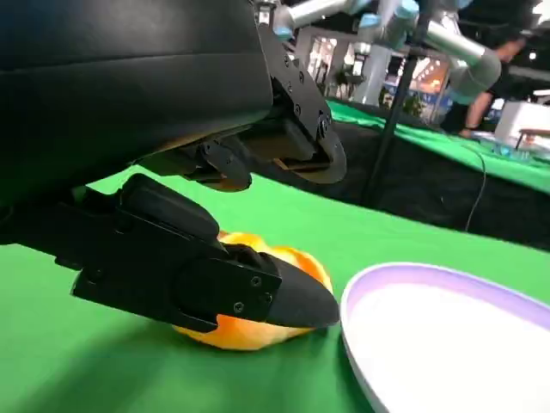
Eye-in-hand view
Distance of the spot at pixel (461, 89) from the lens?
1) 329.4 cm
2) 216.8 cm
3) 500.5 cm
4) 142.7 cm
4

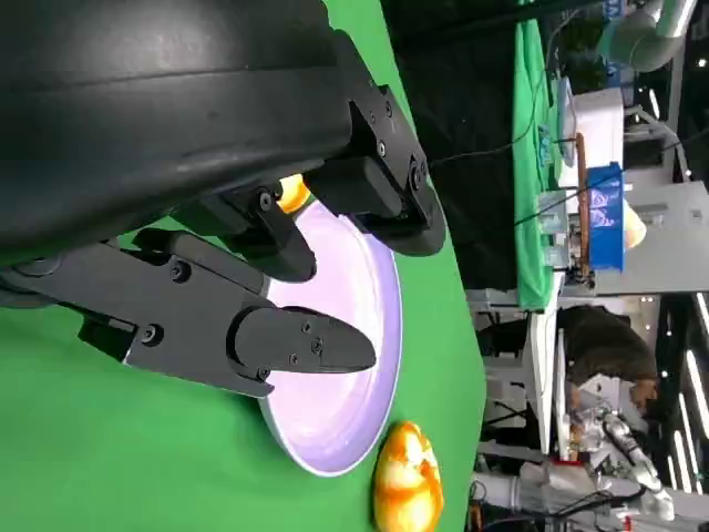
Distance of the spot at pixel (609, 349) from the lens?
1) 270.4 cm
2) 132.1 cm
1

